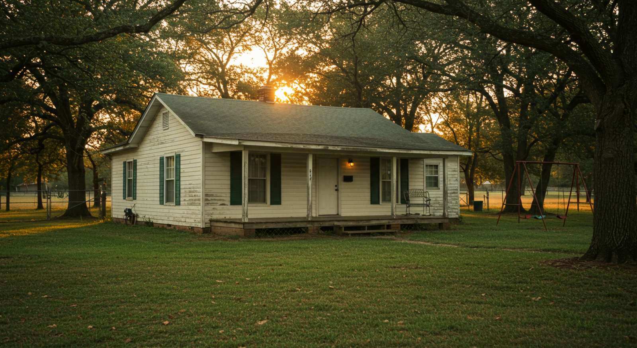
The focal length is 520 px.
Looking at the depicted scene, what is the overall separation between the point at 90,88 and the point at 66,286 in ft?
25.3

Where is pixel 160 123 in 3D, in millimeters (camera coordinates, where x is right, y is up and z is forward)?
(-5621, 1800, 18562)

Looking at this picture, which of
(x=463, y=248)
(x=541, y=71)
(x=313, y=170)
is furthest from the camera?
(x=541, y=71)

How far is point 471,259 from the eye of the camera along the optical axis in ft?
33.2

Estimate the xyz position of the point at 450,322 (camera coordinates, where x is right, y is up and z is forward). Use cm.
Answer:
(144, -163, 572)

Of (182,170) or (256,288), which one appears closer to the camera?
(256,288)

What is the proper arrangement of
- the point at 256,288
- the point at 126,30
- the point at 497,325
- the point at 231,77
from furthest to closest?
the point at 231,77, the point at 126,30, the point at 256,288, the point at 497,325

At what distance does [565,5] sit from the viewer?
1352 cm

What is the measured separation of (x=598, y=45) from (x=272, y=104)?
13.3 m

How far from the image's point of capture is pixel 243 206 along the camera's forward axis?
14.7m

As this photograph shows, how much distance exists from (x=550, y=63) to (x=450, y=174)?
231 inches

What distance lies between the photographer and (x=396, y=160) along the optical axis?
60.7 feet

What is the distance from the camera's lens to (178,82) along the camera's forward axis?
76.6ft

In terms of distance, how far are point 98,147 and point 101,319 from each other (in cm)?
2915

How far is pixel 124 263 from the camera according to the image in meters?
9.69

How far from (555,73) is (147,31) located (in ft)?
61.5

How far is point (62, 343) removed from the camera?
4977 millimetres

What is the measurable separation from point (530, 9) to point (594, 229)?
7.98 meters

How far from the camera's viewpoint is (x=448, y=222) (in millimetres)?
18094

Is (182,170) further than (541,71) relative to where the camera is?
No

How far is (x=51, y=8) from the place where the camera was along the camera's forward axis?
14281 mm

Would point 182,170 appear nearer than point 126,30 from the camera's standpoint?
No

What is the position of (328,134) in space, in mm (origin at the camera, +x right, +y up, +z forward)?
(349, 1368, 17906)
